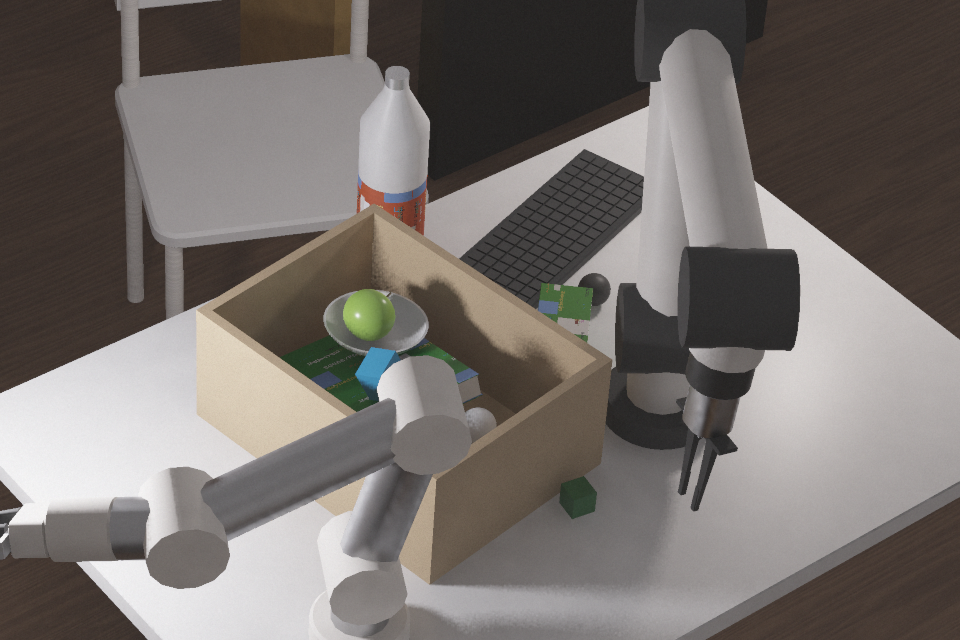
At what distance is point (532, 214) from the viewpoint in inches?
163.55

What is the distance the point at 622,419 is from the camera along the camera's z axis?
3832 millimetres

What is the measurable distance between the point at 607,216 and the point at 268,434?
649mm

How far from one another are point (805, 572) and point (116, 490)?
0.826m

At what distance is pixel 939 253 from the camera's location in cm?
561.0

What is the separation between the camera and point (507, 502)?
368.8 centimetres

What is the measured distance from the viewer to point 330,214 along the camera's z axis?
4.869m

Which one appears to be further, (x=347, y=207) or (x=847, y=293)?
(x=347, y=207)

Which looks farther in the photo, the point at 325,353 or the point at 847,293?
the point at 847,293

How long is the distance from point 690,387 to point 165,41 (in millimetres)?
2717

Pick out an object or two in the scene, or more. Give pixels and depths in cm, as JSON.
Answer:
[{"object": "block", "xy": [578, 497], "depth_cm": 372.5}]

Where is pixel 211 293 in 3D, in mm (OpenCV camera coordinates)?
(-465, -46, 5417)

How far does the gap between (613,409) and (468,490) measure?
31.0cm

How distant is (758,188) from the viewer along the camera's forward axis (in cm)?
424.6

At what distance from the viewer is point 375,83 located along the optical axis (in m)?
5.133

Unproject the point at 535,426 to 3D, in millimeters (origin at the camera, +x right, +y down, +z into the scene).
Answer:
(65, 124, 3647)

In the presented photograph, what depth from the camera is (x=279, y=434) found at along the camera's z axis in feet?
12.233

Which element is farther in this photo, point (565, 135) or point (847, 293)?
point (565, 135)
